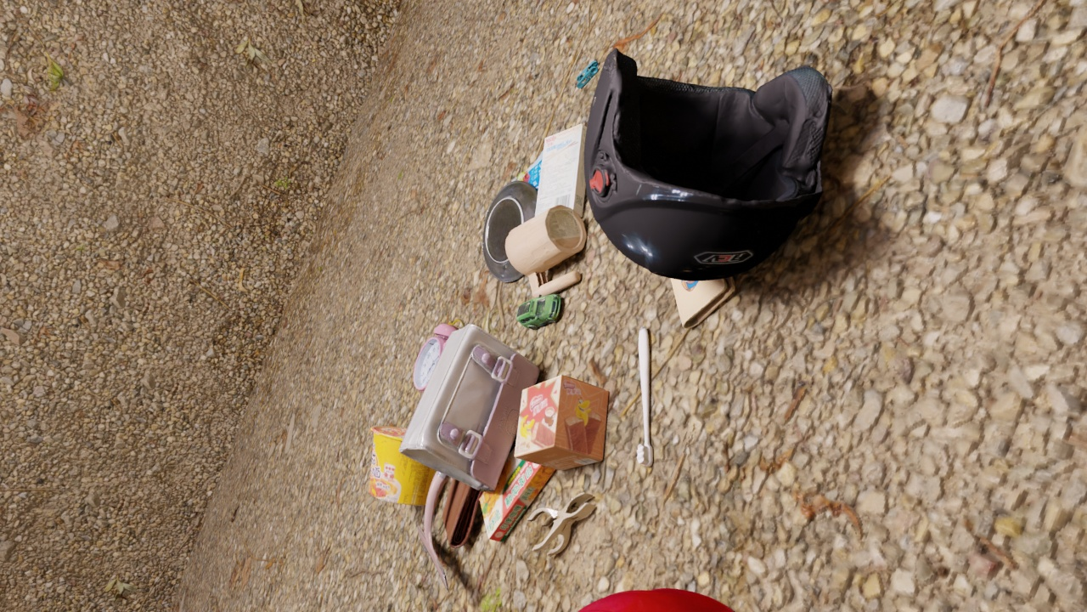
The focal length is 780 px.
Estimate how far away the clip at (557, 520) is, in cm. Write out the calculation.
Edges: (527, 520), (594, 497)
True size ≈ 8.8 cm
Apparent size = √((594 - 527)² + (520 - 497)²) = 71 px
Distance from the camera = focal length × true size / apparent size = 780 × 8.8 / 71 = 96.7 cm
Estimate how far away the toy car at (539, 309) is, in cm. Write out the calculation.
Edges: (517, 321), (563, 303)
True size ≈ 7.6 cm
Apparent size = √((563 - 517)² + (321 - 303)²) = 49 px
Distance from the camera = focal length × true size / apparent size = 780 × 7.6 / 49 = 121.0 cm
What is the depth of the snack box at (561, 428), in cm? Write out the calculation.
Edges: (517, 420), (607, 420)
True size ≈ 11.5 cm
Apparent size = 607 - 517 = 90 px
Distance from the camera = focal length × true size / apparent size = 780 × 11.5 / 90 = 99.7 cm
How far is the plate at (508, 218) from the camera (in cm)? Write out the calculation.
Edges: (516, 180), (498, 280)
True size ≈ 17.4 cm
Apparent size = √((516 - 498)² + (280 - 180)²) = 102 px
Distance from the camera = focal length × true size / apparent size = 780 × 17.4 / 102 = 133.1 cm
